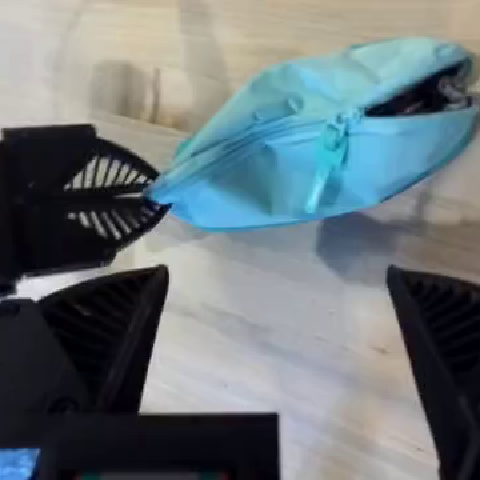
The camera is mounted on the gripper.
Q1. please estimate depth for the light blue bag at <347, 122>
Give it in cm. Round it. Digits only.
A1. 26

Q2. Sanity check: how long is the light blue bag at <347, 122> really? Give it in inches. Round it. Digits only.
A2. 7

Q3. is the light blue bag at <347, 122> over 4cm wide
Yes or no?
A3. yes

